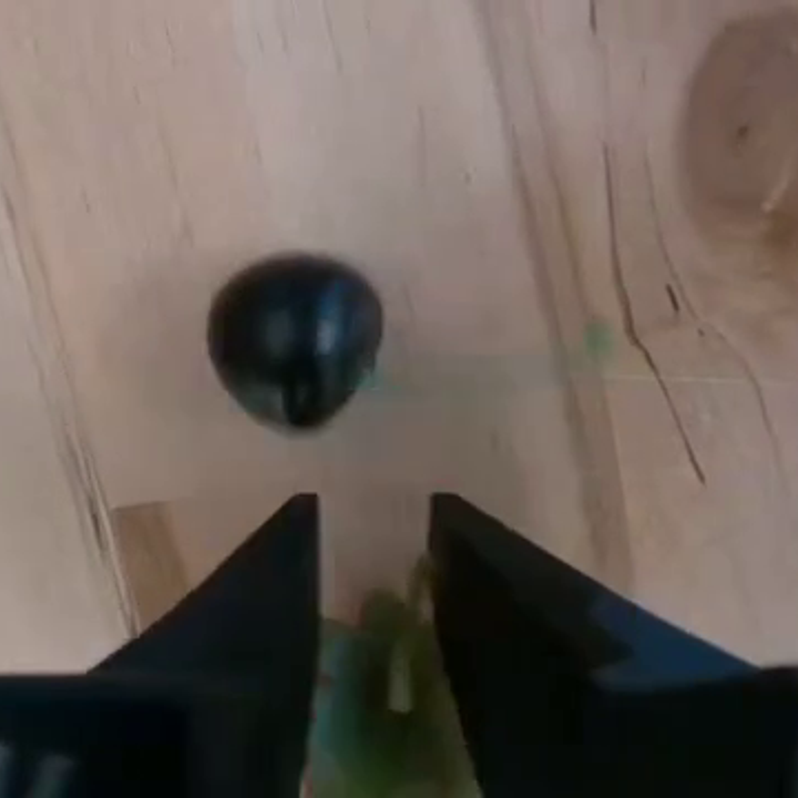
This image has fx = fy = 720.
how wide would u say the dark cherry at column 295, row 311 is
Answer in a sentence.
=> The width of the dark cherry at column 295, row 311 is 2.5 centimeters.
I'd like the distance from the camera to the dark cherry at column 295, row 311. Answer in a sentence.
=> The estimated depth of the dark cherry at column 295, row 311 from the camera is 10.0 centimeters.
